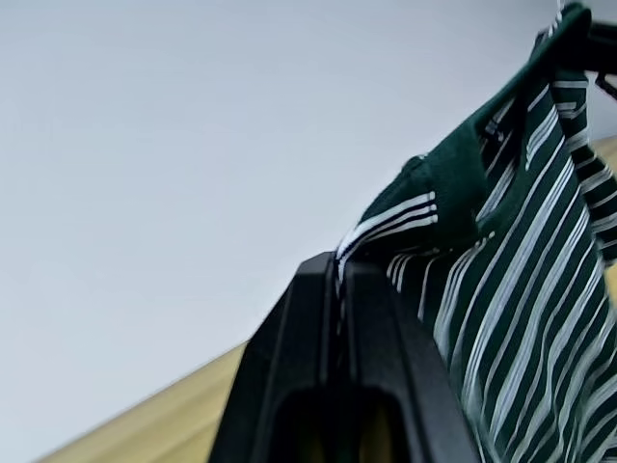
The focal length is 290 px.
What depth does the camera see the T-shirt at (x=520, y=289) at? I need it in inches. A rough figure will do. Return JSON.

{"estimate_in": 6}

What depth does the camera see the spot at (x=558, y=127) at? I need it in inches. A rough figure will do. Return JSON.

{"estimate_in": 7}

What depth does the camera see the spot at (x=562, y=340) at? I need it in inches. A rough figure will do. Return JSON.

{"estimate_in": 7}

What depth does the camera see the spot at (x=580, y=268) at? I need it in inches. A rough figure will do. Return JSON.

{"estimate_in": 7}

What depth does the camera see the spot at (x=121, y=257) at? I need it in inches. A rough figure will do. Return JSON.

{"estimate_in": 23}

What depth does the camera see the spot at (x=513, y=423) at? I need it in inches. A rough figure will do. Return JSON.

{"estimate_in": 6}

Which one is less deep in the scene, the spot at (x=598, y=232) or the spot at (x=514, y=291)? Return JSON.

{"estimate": "spot at (x=514, y=291)"}

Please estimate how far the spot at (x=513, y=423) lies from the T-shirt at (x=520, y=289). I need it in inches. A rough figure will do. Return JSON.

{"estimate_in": 3}

